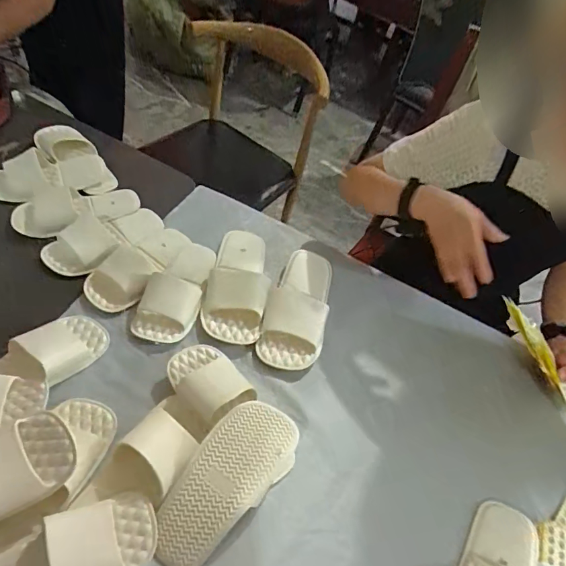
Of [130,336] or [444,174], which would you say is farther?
[444,174]

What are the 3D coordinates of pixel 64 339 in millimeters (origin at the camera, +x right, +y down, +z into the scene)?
(-337, 87, 586)

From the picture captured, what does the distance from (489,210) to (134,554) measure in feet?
2.535

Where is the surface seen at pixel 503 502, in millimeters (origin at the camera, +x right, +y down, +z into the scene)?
(314, 319, 586)

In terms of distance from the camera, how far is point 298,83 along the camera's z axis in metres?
2.190

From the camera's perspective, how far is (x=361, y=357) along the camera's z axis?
70.4 centimetres

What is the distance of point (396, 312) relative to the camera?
782 millimetres

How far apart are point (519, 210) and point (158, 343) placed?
0.657 m

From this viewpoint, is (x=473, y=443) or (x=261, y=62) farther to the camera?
(x=261, y=62)

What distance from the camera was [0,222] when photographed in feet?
2.326

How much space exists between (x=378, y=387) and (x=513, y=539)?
10.55 inches

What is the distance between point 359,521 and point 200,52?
2.039m

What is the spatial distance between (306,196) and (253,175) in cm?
41.3

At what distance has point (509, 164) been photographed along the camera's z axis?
0.717 metres

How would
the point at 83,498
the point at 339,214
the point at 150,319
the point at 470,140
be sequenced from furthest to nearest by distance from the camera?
1. the point at 339,214
2. the point at 470,140
3. the point at 150,319
4. the point at 83,498

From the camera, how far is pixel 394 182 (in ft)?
2.486

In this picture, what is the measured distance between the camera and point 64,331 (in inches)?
23.40

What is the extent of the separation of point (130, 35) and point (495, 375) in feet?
7.143

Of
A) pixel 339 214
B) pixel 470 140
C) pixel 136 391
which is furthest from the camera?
pixel 339 214

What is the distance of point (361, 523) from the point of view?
533 millimetres

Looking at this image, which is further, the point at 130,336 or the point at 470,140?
the point at 470,140

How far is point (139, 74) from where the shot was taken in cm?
213.9

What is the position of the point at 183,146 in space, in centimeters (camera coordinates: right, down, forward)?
(-36.5, -47.8, 148.0)
